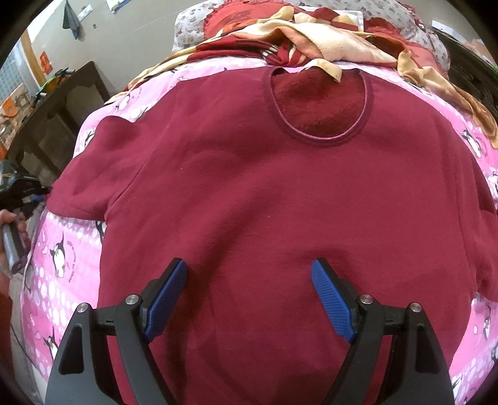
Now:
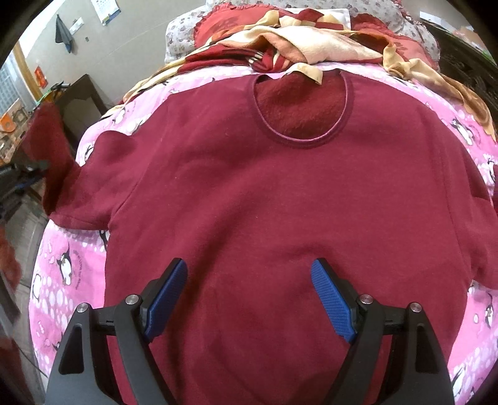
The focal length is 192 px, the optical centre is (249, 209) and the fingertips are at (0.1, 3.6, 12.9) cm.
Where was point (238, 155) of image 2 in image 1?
[251, 149]
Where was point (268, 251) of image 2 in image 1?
[278, 253]
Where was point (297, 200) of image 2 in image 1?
[312, 201]
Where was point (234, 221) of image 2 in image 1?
[245, 220]
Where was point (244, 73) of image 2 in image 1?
[258, 65]
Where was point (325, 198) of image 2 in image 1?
[341, 200]
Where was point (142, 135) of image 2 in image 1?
[146, 121]
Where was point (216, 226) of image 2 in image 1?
[225, 223]
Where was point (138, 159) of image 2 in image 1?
[141, 147]
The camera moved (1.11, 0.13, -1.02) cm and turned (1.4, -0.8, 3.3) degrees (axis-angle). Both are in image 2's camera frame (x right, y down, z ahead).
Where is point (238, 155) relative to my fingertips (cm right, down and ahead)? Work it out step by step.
In image 1: (251, 149)
Lens distortion: small
Corrected for the turn = (251, 149) rotated by (-1.4, 0.8, -3.3) degrees = (250, 154)
Disparity in x = 250 - 238 = 12 px
Pixels from centre = 250 - 249 = 1 px
Depth = (focal length * move right - pixels from centre * move ahead) / disparity = (192 * 1.11 - 1 * (-1.02)) / 12 = (213.12 - (-1.02)) / 12 = 214.14 / 12 = 17.8 cm
Right of the camera = (x - centre x) * depth / focal length = (238 - 249) * 17.8 / 192 = -1.0 cm
Down from the camera = (y - centre y) * depth / focal length = (155 - 209) * 17.8 / 192 = -5.0 cm
Offset = (right, down, depth) - fingertips = (-1.0, -5.0, 17.8) - (0.1, 3.6, 12.9) = (-1.1, -8.6, 4.9) cm
Between the fingers? no
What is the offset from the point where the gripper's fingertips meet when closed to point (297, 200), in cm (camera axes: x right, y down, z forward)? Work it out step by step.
In image 1: (312, 201)
Lens distortion: too large to triangulate
Estimated depth ≈ 14.3 cm
Right of the camera = (x - centre x) * depth / focal length = (297 - 249) * 14.3 / 192 = 3.6 cm
Down from the camera = (y - centre y) * depth / focal length = (200 - 209) * 14.3 / 192 = -0.7 cm
Offset = (right, down, depth) - fingertips = (3.6, -0.7, 14.3) - (0.1, 3.6, 12.9) = (3.5, -4.3, 1.4) cm
Between the fingers? no
